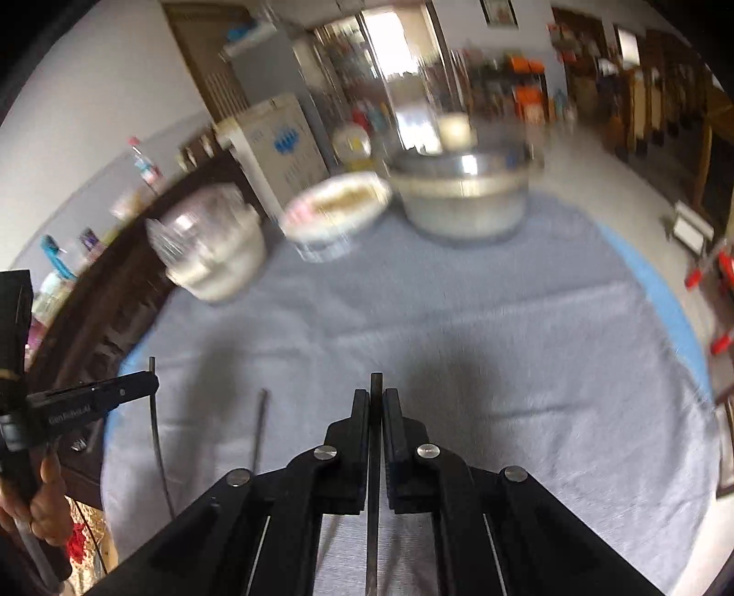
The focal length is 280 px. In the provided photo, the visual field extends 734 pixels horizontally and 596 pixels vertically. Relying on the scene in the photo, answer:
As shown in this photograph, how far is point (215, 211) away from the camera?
33.3 cm

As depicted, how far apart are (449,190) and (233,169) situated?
73.8cm

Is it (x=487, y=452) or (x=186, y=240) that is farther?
(x=186, y=240)

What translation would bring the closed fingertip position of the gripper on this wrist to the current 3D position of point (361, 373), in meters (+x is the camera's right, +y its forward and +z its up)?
(-0.010, 0.128, -0.010)

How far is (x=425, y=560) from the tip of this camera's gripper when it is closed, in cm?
13.5

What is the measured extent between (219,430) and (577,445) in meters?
0.338

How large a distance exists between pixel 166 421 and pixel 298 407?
0.215 metres

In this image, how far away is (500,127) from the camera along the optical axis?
2407 millimetres

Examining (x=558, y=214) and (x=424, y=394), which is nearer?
(x=424, y=394)

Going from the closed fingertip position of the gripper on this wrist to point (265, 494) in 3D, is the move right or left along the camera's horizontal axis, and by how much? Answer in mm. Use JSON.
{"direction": "left", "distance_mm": 31}

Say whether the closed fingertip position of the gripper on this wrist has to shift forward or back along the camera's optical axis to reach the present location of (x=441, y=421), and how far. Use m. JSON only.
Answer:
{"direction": "forward", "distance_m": 0.079}

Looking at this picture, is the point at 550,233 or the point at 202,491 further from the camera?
the point at 550,233

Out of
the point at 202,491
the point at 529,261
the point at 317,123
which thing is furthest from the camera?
the point at 317,123

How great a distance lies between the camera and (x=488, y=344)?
238 mm

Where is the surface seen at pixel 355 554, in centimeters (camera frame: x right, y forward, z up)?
(-1.2, 15.6, -17.0)

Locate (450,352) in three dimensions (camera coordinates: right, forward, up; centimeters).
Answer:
(7.0, 24.4, -2.6)

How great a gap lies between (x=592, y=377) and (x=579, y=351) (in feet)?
0.090

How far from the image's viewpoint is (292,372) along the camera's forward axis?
0.281m

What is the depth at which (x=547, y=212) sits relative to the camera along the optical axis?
1.081 ft

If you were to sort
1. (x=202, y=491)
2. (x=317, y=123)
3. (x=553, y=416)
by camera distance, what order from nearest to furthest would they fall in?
(x=553, y=416) < (x=202, y=491) < (x=317, y=123)

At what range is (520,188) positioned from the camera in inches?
10.64

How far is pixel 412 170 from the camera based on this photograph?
28.4cm

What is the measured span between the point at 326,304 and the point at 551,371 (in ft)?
0.822

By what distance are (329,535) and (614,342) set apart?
299mm

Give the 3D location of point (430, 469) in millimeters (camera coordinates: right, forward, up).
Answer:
(17, 74, -43)

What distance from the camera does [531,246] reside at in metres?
0.297

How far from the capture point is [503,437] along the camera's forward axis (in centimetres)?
18.4
